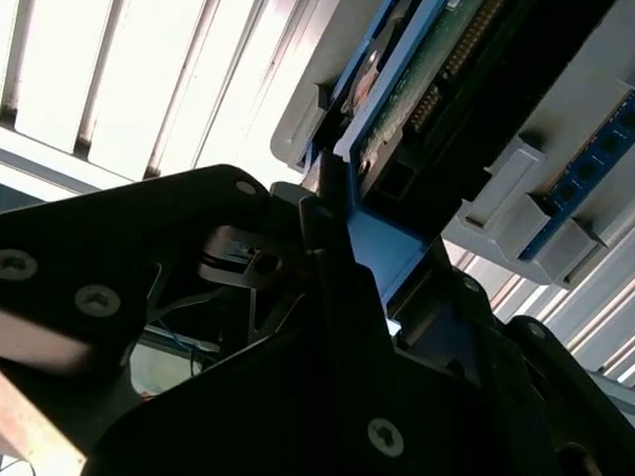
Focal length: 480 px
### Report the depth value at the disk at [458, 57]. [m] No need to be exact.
Depth: 0.10 meters.

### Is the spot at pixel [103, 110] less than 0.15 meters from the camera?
No

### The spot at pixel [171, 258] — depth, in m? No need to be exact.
I'd estimate 0.09 meters.

